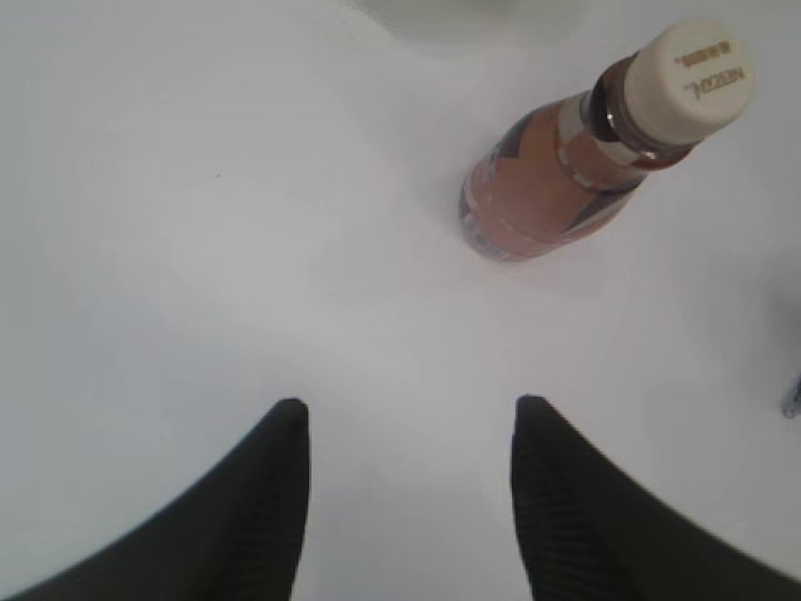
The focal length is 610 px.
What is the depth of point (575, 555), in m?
0.084
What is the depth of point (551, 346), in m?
0.319
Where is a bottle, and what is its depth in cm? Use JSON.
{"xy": [568, 165], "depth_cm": 21.5}
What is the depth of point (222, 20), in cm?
30.9
